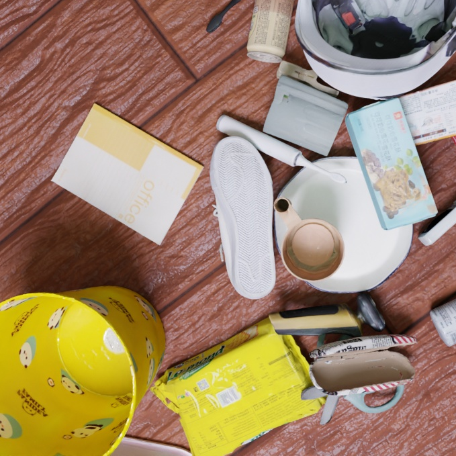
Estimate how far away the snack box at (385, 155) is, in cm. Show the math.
Opposite edges: (370, 104), (411, 224)
True size ≈ 17.8 cm
Size in pixels = √((411 - 370)² + (224 - 104)²) = 127 px
Focal length ≈ 620 px
Distance from the camera = focal length × true size / size in pixels = 620 × 17.8 / 127 = 86.9 cm
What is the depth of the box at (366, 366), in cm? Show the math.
Opposite edges: (309, 372), (410, 362)
True size ≈ 14.4 cm
Size in pixels = √((410 - 309)² + (372 - 362)²) = 101 px
Distance from the camera = focal length × true size / size in pixels = 620 × 14.4 / 101 = 88.4 cm
